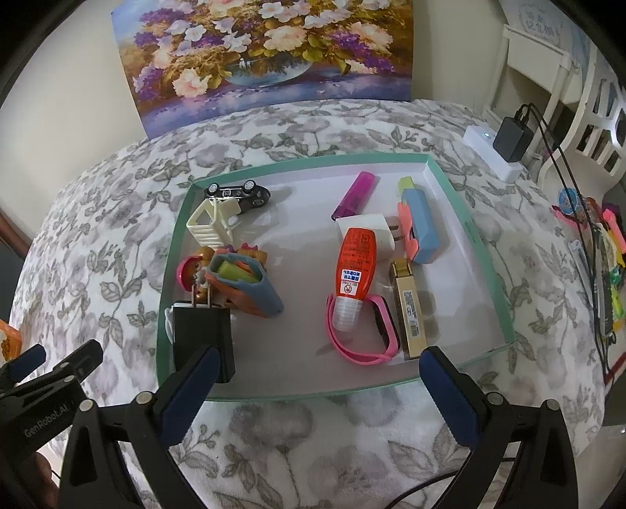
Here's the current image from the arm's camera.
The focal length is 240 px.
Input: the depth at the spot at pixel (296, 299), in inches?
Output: 8.1
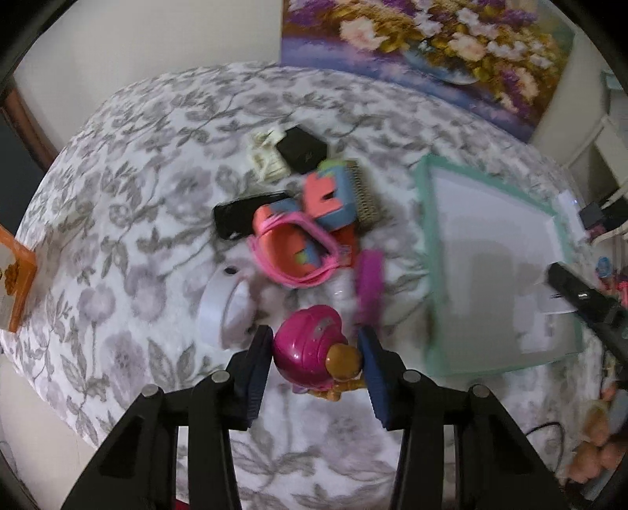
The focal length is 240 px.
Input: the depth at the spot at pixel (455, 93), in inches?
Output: 13.0
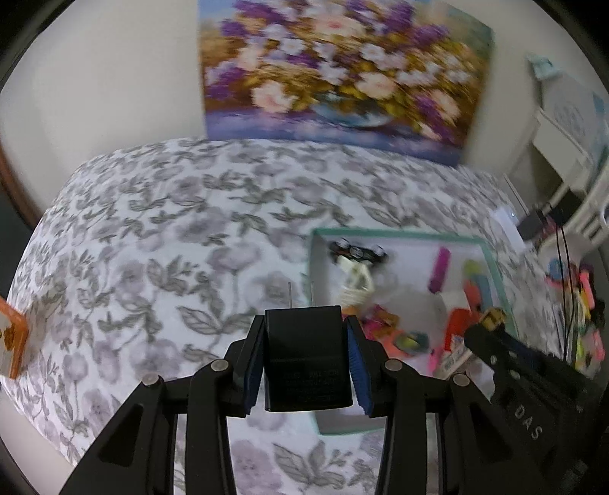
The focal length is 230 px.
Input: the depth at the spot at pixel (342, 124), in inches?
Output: 16.5
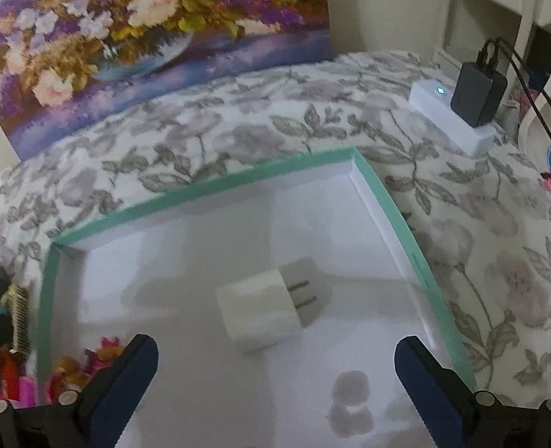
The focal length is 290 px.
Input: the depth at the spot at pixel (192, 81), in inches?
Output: 15.3
